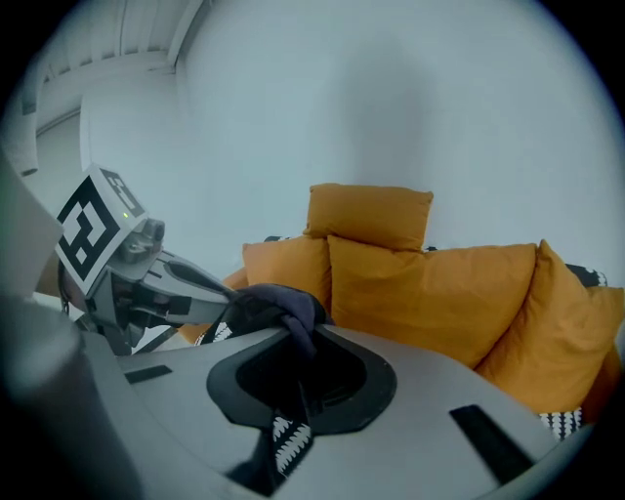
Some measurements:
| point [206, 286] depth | 6.0 inches |
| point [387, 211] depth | 13.2 inches |
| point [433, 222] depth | 13.7 inches |
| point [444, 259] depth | 9.5 inches |
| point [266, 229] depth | 33.6 inches |
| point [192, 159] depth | 44.5 inches |
